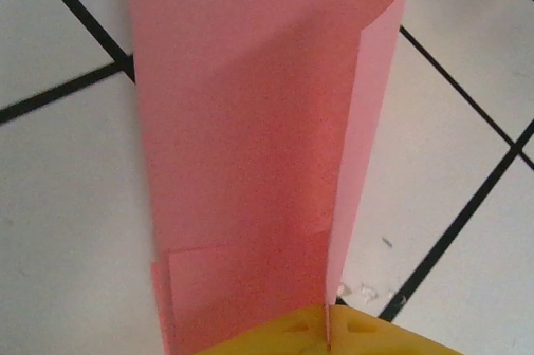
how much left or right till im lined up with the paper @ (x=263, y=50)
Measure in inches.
Left: 0.7 in
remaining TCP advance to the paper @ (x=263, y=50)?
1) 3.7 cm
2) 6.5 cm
2
